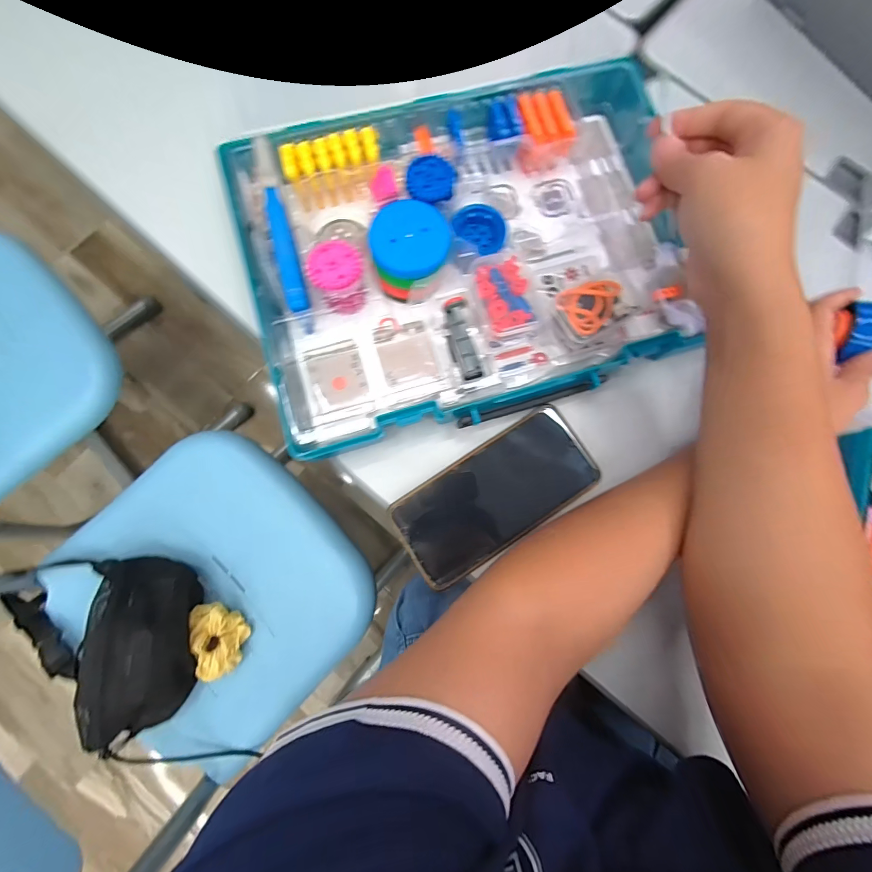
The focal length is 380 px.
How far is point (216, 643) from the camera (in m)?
0.488
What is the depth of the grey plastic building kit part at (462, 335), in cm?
28.3
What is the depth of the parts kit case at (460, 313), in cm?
30.3
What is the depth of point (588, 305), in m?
0.286
